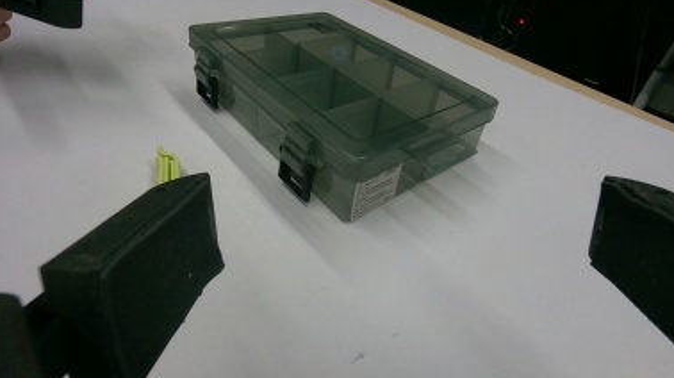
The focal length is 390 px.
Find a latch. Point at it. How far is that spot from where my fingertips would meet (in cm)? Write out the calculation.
Where the fingertips would meet: at (400, 186), depth ≈ 11.2 cm
Latch: at (298, 147), depth ≈ 21.0 cm
Forward = object depth - fingertip depth = 21.0 - 11.2 = 9.8 cm
Right of the fingertips ≈ -4.8 cm
Down from the fingertips ≈ -1.5 cm
Total distance = √(forward² + right² + down²) = √(9.8² + (-4.8)² + (-1.5)²) = 11.0 cm
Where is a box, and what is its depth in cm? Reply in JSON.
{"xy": [366, 122], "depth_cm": 25.5}
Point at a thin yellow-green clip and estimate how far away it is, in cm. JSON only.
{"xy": [166, 161], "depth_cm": 21.7}
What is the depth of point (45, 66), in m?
0.304
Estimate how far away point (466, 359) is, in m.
0.165
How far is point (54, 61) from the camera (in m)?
0.313
